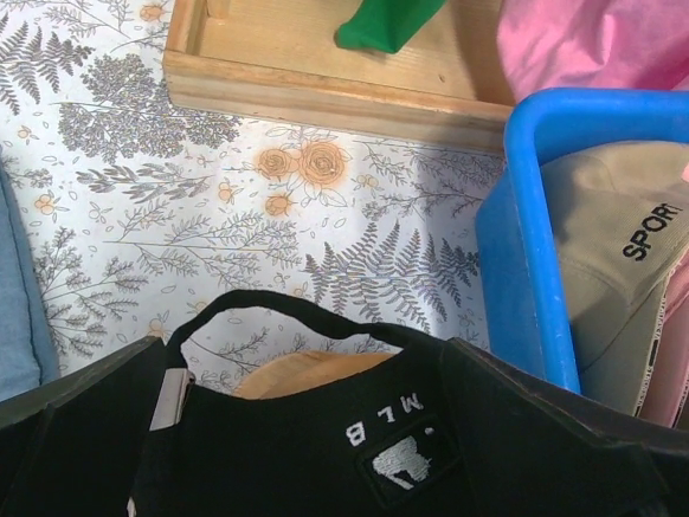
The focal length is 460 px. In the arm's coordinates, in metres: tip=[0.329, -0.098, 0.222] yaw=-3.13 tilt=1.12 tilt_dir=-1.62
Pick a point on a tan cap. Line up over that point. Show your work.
Tan cap: pixel (616, 195)
Going straight down, the gripper lands at: (273, 379)
Offset right in the picture ≈ 0.194 m
Offset up in the picture ≈ 0.102 m
Picture right, in the arm's axes = (cos(yaw), sin(yaw)) = (cos(-3.13), sin(-3.13)) = (-1.000, -0.012)
Picture up, in the arm's axes = (-sin(yaw), cos(yaw)) = (0.012, -1.000)
Move = offset right × picture right + offset up × picture up = 0.194 × (-1.000, -0.012) + 0.102 × (0.012, -1.000) = (-0.193, -0.104) m
Target = tip + move = (0.329, -0.098) + (-0.193, -0.104) = (0.136, -0.202) m
Length of the move = √((-0.193)² + (-0.104)²) = 0.219 m
Lined up already (within 0.02 m)? 0.219 ≥ 0.02, so no
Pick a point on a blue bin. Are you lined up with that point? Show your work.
Blue bin: pixel (555, 123)
Going straight down, the gripper lands at: (273, 379)
Offset right in the picture ≈ 0.179 m
Offset up in the picture ≈ 0.164 m
Picture right, in the arm's axes = (cos(yaw), sin(yaw)) = (cos(-3.13), sin(-3.13)) = (-1.000, -0.012)
Picture up, in the arm's axes = (-sin(yaw), cos(yaw)) = (0.012, -1.000)
Move = offset right × picture right + offset up × picture up = 0.179 × (-1.000, -0.012) + 0.164 × (0.012, -1.000) = (-0.177, -0.166) m
Target = tip + move = (0.329, -0.098) + (-0.177, -0.166) = (0.152, -0.264) m
Length of the move = √((-0.177)² + (-0.166)²) = 0.243 m
Lined up (within 0.02 m)? 0.243 ≥ 0.02, so no
